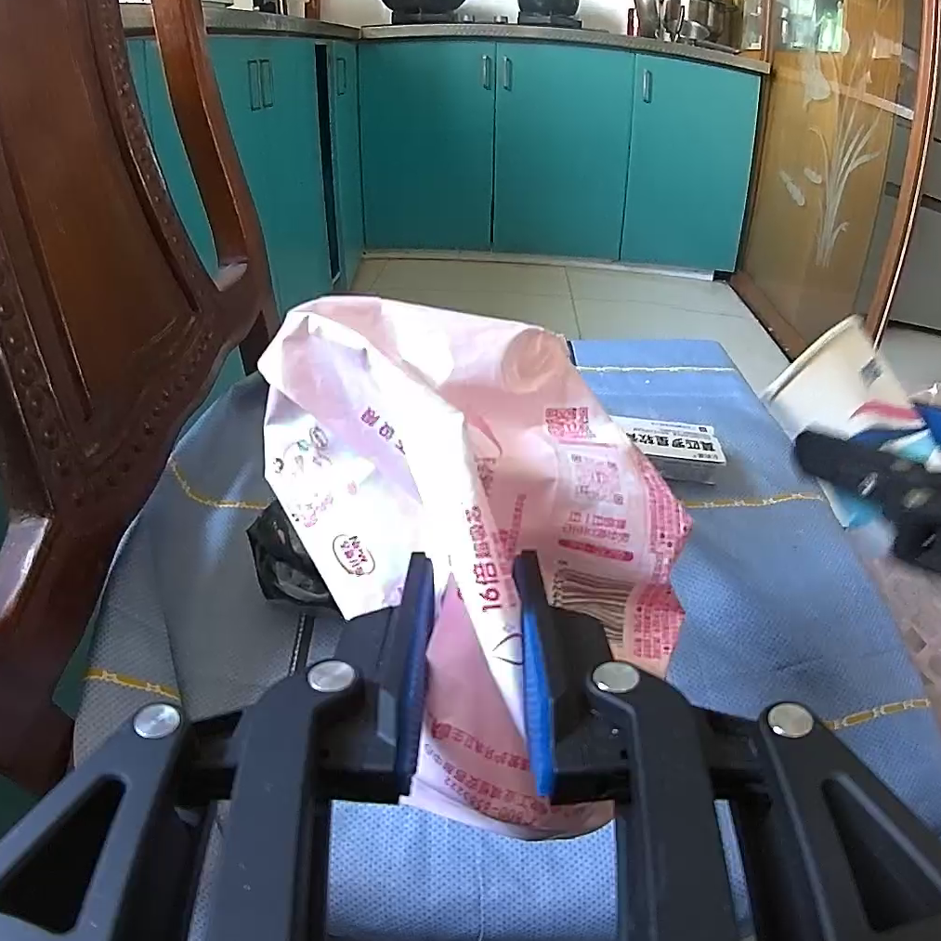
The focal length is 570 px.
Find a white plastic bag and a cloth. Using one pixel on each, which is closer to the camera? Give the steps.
White plastic bag: at (458, 439), depth ≈ 11.0 cm
Cloth: at (433, 901), depth ≈ 15.6 cm
Compare the depths: 11.0 < 15.6
Answer: white plastic bag
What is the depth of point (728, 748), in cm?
6.4
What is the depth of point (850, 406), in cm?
17.7
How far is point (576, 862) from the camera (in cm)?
16.7
